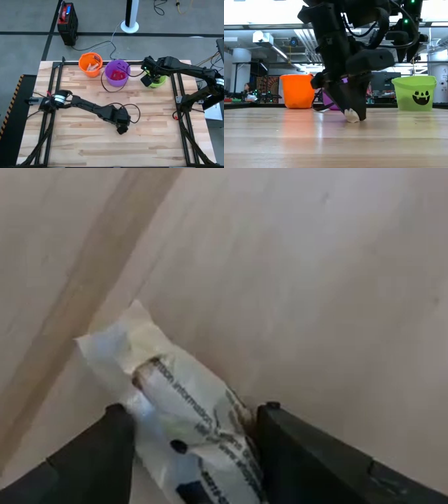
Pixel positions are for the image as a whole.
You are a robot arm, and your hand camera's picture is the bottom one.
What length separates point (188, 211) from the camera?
0.347ft

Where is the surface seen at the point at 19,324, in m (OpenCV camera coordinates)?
(-0.049, -0.003, 0.097)

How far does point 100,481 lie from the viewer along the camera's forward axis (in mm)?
68

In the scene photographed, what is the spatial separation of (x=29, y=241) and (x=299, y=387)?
0.247 ft

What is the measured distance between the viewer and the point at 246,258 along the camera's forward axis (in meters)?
0.109

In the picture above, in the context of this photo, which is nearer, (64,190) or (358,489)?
(358,489)

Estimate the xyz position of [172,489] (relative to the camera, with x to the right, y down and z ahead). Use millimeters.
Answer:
(-12, 36, 99)

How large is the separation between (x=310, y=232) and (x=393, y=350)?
37 mm

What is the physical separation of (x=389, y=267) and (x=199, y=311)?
1.98 inches

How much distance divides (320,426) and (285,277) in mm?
39

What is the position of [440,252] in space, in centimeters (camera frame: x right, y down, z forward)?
(5.5, -2.1, 12.0)

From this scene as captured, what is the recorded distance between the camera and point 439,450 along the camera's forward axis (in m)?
0.119

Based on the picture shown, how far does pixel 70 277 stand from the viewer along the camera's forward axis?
0.100m

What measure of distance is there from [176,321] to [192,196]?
3.1cm

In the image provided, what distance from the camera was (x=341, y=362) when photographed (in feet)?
0.372

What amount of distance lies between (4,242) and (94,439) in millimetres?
53

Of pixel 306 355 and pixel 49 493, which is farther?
pixel 306 355

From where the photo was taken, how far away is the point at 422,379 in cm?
11.8

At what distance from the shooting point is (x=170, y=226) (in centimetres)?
10.5

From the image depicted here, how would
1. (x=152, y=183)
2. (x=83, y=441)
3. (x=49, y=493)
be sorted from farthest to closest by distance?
(x=152, y=183) → (x=83, y=441) → (x=49, y=493)

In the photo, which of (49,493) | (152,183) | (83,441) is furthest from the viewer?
(152,183)

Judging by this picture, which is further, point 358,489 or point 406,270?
point 406,270

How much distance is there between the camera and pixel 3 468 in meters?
0.096
